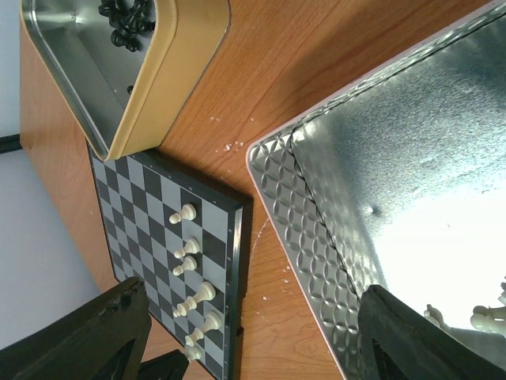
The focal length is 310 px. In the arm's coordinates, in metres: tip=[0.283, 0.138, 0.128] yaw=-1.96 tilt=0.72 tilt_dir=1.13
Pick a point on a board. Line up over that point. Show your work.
Board: at (145, 186)
Spot straight below the gripper: (393, 179)
Offset right in the picture ≈ -0.249 m
Offset up in the picture ≈ -0.073 m
Picture right, in the arm's axes = (cos(yaw), sin(yaw)) = (cos(-1.96), sin(-1.96)) = (-0.379, -0.925)
Picture up, in the arm's axes = (-sin(yaw), cos(yaw)) = (0.925, -0.379)
Move = offset right × picture right + offset up × picture up = -0.249 × (-0.379, -0.925) + (-0.073) × (0.925, -0.379) = (0.027, 0.258) m
Target = tip + move = (0.283, 0.138) + (0.027, 0.258) = (0.310, 0.396) m
Distance to move = √(0.027² + 0.258²) = 0.259 m
Lined up before moving (within 0.02 m)? 0.259 ≥ 0.02, so no
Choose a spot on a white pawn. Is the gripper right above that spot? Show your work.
White pawn: at (213, 322)
Spot straight below the gripper: (393, 179)
Offset right in the picture ≈ -0.142 m
Offset up in the picture ≈ -0.197 m
Picture right, in the arm's axes = (cos(yaw), sin(yaw)) = (cos(-1.96), sin(-1.96)) = (-0.379, -0.925)
Picture up, in the arm's axes = (-sin(yaw), cos(yaw)) = (0.925, -0.379)
Move = offset right × picture right + offset up × picture up = -0.142 × (-0.379, -0.925) + (-0.197) × (0.925, -0.379) = (-0.128, 0.206) m
Target = tip + move = (0.283, 0.138) + (-0.128, 0.206) = (0.155, 0.344) m
Distance to move = √((-0.128)² + 0.206²) = 0.243 m
Lined up (within 0.02 m)? 0.243 ≥ 0.02, so no
